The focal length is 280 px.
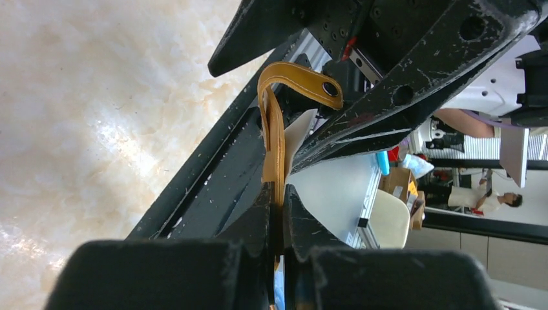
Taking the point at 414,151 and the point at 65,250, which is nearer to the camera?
the point at 65,250

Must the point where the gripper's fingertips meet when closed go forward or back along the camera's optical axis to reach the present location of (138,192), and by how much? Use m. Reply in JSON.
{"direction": "forward", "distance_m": 0.136}

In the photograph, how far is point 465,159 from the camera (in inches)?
171.40

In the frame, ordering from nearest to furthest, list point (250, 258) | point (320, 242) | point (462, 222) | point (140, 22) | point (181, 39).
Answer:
point (250, 258) < point (320, 242) < point (140, 22) < point (181, 39) < point (462, 222)

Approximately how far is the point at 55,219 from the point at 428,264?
285 mm

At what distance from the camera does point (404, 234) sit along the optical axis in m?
1.354

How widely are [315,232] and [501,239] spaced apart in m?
4.456

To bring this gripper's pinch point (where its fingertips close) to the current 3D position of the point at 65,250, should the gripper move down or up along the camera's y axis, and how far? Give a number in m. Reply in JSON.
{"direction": "down", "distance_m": 0.062}

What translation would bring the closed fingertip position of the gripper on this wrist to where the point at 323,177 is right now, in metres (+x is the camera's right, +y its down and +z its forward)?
(0.099, 0.031, 0.471)

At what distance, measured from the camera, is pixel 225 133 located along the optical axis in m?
0.387

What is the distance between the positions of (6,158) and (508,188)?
504.8 centimetres

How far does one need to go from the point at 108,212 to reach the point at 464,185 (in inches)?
197.29

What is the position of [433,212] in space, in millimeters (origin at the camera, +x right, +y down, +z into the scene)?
(2246, 829, 4026)

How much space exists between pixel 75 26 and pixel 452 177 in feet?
16.695

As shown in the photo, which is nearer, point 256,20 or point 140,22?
point 256,20

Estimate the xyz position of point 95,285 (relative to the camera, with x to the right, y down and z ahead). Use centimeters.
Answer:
(-2.0, 1.4, 3.0)

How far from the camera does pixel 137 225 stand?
0.943ft

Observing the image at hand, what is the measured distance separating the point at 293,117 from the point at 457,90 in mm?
368

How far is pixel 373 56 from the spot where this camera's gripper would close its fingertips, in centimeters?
10.1

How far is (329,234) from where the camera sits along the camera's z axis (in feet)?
0.268

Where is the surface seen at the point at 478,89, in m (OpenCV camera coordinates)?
(0.262, -0.086, 0.363)

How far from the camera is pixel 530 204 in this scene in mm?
3598

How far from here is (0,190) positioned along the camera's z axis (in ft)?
0.664

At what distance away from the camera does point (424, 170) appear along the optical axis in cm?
349.3

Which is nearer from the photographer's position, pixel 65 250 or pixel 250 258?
pixel 250 258

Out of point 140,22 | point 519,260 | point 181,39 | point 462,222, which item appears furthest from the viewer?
point 462,222

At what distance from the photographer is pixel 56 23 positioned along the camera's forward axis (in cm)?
22.7
